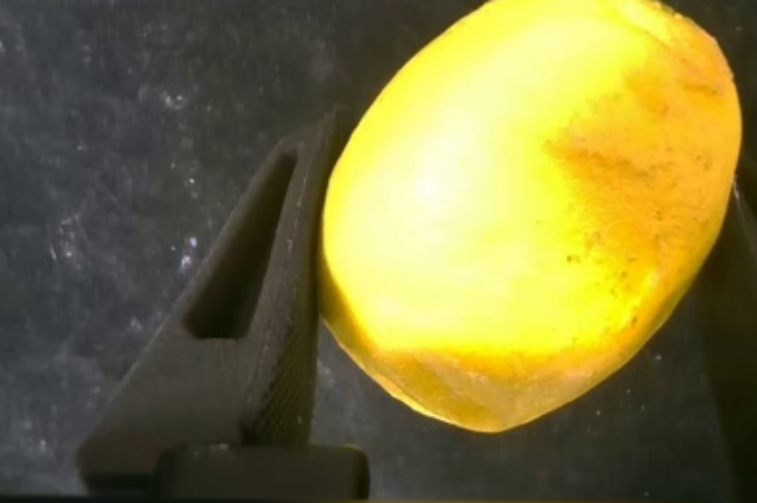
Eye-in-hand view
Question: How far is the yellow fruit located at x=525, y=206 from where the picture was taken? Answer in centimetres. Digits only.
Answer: 8.0

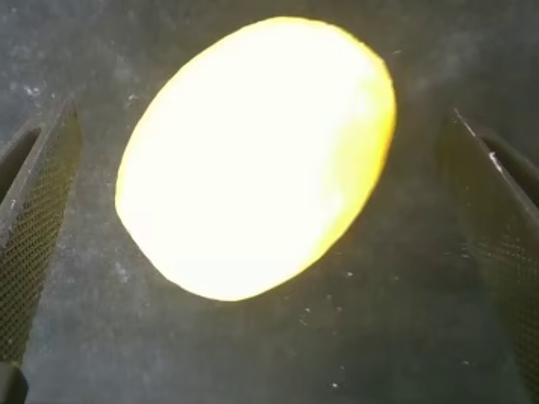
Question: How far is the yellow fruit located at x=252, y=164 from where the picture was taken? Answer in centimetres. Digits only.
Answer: 11.8

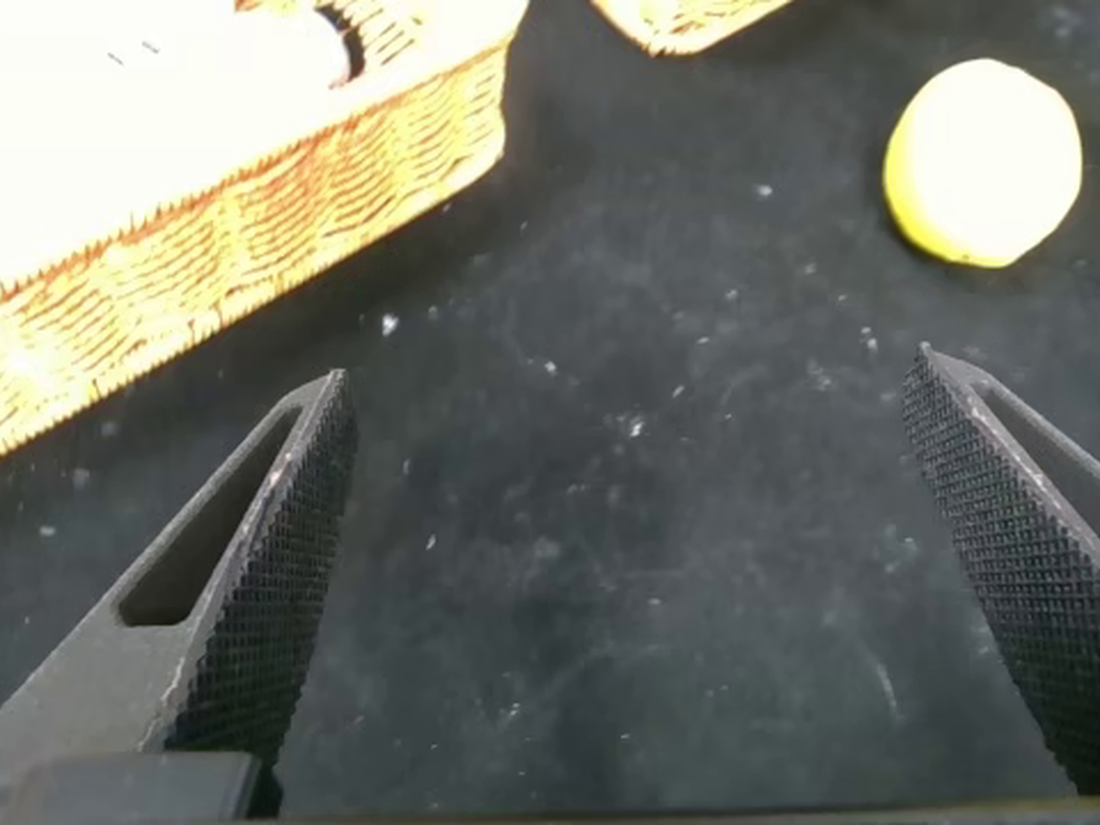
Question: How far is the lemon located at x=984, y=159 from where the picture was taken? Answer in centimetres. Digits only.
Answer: 27.3

